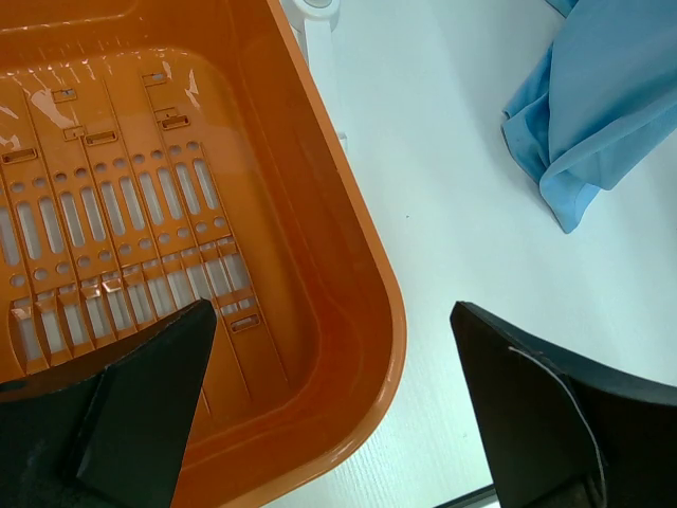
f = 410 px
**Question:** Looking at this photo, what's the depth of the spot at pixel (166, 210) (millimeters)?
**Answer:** 354 mm

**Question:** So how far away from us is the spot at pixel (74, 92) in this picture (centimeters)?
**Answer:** 36 cm

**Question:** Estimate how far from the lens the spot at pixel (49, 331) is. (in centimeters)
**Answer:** 31 cm

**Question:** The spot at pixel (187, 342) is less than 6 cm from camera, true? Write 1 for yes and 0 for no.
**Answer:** 0

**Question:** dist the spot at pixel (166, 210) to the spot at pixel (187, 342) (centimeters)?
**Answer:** 26 cm

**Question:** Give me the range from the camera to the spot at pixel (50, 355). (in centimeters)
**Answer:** 30 cm

